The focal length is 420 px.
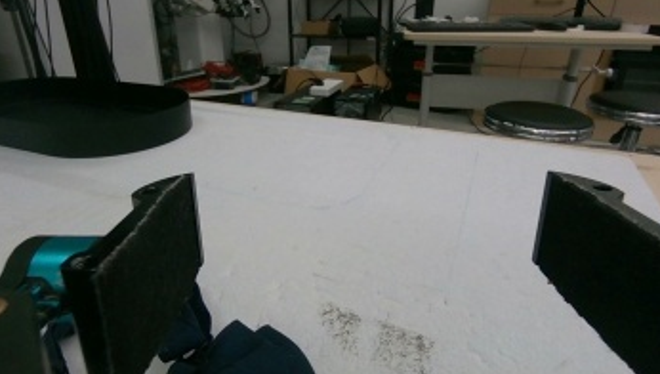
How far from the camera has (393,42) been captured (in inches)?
112.28

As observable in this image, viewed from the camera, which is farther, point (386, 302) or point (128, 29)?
point (128, 29)

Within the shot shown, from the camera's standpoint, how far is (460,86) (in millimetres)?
1913

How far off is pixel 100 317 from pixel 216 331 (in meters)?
0.130

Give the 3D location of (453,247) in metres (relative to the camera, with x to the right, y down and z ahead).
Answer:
(0.071, 0.034, 0.240)

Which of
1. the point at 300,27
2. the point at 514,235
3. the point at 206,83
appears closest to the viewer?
the point at 514,235

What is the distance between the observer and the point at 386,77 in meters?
2.855

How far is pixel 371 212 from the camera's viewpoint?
0.912ft

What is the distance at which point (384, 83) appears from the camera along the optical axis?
2837mm

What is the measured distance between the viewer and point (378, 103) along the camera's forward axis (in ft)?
6.616

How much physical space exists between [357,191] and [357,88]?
175.0cm

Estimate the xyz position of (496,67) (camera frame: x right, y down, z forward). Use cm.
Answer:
(92.6, -66.3, 229.4)

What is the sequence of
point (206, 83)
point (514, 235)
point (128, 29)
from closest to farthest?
point (514, 235), point (128, 29), point (206, 83)

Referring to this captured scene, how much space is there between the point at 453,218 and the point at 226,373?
177 millimetres

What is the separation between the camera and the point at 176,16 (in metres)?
2.969

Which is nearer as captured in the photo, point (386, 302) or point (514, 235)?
point (386, 302)

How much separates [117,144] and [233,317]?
25.1 centimetres

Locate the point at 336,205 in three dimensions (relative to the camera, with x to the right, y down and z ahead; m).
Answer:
(0.005, 0.012, 0.287)

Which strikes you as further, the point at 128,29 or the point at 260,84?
the point at 260,84

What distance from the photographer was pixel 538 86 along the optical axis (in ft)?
5.988

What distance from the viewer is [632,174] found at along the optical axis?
32.2 cm

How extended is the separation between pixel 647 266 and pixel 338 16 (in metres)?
3.434

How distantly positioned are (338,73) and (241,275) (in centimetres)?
235.6
